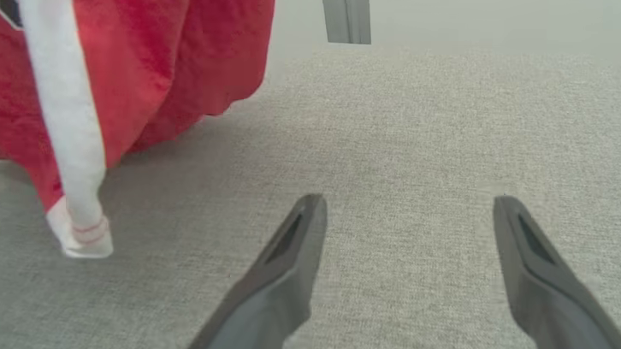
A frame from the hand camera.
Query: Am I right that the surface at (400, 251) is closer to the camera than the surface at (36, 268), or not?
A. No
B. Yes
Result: B
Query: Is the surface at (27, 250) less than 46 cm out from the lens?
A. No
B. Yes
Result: B
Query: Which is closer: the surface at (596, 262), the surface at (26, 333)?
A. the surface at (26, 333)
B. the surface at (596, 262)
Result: B
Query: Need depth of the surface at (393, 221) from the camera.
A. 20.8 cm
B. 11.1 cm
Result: A
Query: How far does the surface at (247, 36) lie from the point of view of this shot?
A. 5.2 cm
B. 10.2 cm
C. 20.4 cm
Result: C
